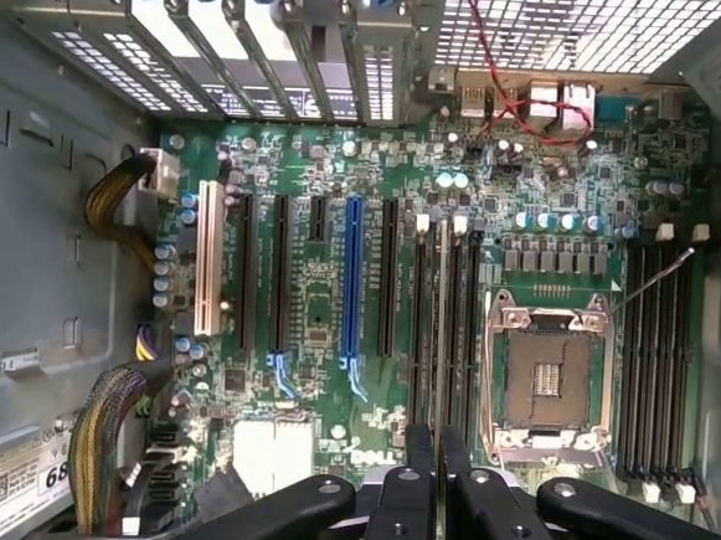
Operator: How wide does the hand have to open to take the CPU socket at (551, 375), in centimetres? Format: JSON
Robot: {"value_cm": 7.7}
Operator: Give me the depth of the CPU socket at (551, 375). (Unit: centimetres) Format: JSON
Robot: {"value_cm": 28.4}
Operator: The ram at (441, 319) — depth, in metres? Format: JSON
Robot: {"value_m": 0.280}
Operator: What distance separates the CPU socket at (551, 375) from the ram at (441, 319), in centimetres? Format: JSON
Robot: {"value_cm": 7.3}
